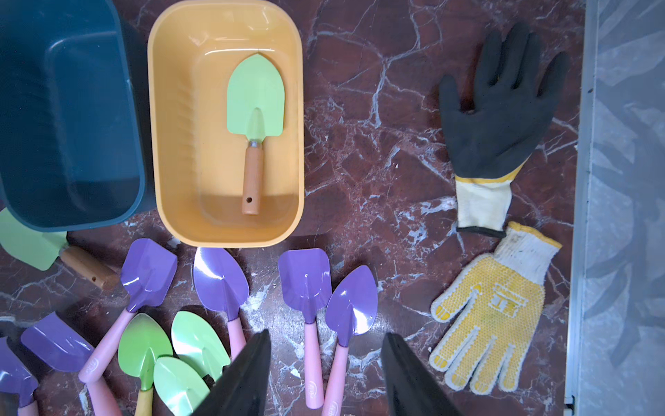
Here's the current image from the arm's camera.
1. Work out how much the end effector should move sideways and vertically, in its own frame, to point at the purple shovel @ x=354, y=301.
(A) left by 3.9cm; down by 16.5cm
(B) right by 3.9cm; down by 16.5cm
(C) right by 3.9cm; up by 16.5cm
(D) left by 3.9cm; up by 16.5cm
(B)
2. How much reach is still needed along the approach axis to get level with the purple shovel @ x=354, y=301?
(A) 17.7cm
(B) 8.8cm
(A)
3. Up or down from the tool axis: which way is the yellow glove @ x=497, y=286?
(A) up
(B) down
(B)
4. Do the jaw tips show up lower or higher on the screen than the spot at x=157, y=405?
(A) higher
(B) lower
(A)
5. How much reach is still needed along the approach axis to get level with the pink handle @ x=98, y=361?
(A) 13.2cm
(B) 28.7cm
(A)
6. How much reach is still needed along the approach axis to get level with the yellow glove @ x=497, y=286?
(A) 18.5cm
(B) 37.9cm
(A)
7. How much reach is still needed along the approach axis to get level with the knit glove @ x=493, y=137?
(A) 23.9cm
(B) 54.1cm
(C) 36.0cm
(A)
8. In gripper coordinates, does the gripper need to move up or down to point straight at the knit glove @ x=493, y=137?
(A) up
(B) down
(A)
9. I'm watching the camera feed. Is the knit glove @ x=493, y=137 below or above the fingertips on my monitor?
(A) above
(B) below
(A)
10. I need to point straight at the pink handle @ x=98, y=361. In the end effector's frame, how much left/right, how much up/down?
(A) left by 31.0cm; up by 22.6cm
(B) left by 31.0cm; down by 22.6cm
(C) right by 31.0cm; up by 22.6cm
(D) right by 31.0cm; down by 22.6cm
(B)
